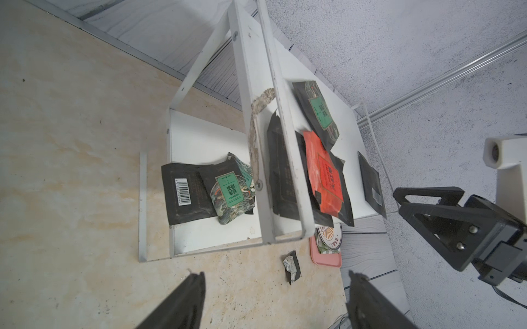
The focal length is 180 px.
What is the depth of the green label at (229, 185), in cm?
27.6
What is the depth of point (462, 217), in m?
0.186
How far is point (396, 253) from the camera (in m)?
0.712
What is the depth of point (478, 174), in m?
0.593
